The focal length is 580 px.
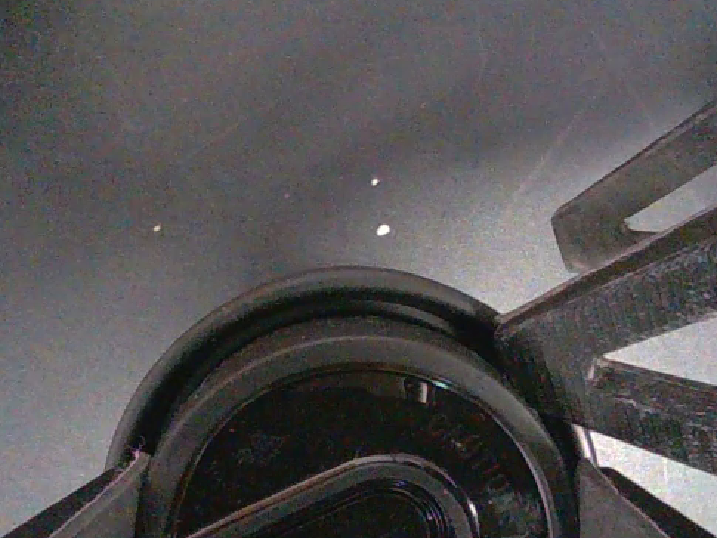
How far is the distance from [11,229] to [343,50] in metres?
0.13

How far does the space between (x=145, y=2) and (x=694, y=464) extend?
21.3cm

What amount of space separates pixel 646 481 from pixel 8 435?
0.24m

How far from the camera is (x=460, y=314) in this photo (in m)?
0.10

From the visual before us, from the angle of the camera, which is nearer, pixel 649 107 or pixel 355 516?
pixel 355 516

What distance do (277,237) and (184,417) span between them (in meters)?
0.13

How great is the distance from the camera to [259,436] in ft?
0.29

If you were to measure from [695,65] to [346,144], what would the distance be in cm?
13.3

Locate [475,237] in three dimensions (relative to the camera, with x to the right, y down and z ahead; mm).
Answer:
(43, -11, 212)

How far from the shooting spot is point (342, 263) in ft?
0.69

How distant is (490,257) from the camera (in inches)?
8.37

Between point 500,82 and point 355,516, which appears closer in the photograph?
point 355,516

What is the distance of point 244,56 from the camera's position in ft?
0.68

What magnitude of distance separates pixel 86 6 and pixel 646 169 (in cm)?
18.9

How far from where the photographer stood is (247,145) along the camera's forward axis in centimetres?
20.8

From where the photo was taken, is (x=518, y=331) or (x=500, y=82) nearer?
(x=518, y=331)

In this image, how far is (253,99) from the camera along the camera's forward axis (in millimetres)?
208

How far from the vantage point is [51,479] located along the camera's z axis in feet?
0.67

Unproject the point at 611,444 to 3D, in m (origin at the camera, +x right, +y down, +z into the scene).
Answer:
(0.096, 0.066, 0.215)

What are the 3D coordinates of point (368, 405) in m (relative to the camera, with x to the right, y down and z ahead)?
(0.002, 0.021, 0.088)

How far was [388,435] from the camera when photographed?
8.9 centimetres
